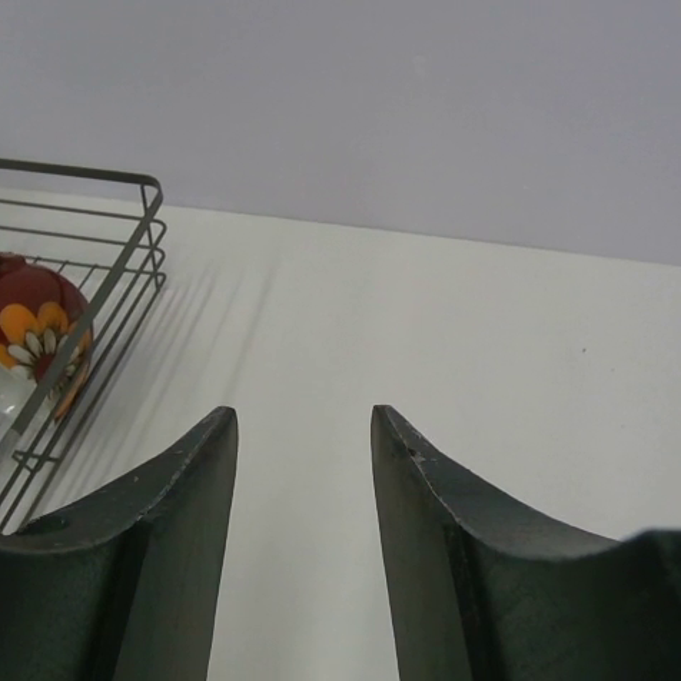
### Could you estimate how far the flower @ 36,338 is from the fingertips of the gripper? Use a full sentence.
The gap from the gripper tips to the flower @ 36,338 is around 0.258 meters.

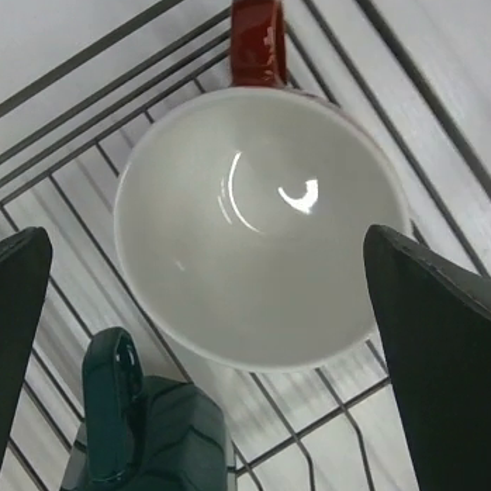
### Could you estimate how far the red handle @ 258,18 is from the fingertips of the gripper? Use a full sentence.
The gap from the gripper tips to the red handle @ 258,18 is around 0.095 meters.

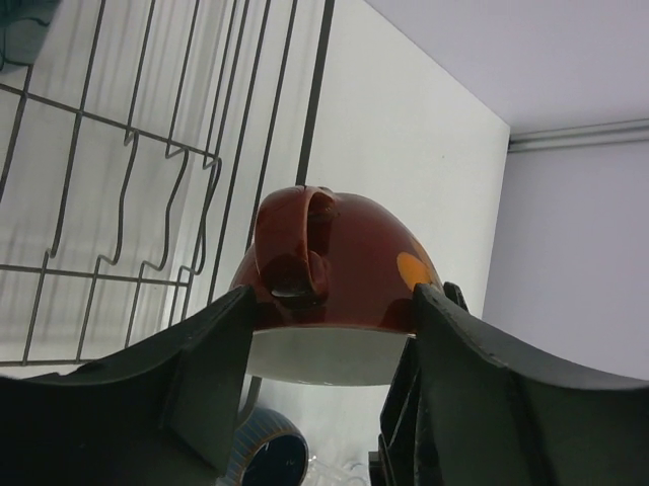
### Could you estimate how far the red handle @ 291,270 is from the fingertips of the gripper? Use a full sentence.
The gap from the gripper tips to the red handle @ 291,270 is around 0.024 meters.

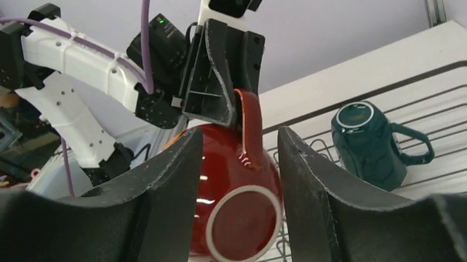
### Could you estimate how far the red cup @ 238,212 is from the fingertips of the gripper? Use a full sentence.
The gap from the gripper tips to the red cup @ 238,212 is around 0.078 meters.

